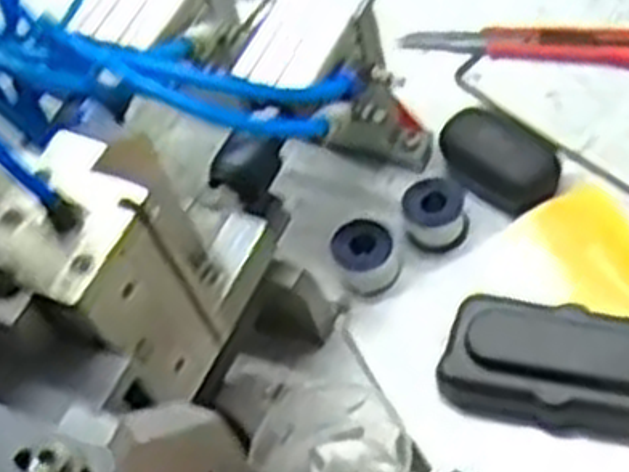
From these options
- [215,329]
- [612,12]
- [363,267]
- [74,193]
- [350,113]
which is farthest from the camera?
[612,12]

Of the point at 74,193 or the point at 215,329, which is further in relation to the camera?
the point at 215,329

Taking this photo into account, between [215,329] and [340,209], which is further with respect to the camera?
[340,209]

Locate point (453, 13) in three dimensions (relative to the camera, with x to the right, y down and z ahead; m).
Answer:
(0.076, -0.122, 0.640)

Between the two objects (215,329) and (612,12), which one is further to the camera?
(612,12)

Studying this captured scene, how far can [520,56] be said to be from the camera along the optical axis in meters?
0.609

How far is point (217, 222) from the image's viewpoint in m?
0.477

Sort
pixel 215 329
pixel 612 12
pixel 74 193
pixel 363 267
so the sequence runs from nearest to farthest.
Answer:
pixel 74 193 → pixel 215 329 → pixel 363 267 → pixel 612 12

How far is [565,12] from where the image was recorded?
627 millimetres

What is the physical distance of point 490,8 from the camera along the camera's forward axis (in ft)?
2.060

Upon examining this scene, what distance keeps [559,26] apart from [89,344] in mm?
338

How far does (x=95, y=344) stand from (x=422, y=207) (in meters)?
0.214

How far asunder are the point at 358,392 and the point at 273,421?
40 millimetres

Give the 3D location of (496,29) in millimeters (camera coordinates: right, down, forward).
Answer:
(97, -110, 616)

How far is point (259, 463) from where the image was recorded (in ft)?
1.699

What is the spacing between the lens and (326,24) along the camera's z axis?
0.511 metres

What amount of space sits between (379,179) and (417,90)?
56 mm

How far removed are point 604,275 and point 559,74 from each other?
0.402 ft

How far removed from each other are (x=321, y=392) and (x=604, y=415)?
0.427 feet

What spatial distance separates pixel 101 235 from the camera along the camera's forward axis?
14.40 inches

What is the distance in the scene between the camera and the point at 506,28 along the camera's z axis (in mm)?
615

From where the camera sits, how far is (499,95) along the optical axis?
23.69 inches

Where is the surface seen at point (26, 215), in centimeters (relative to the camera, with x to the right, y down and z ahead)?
(-8.6, -0.6, 37.6)
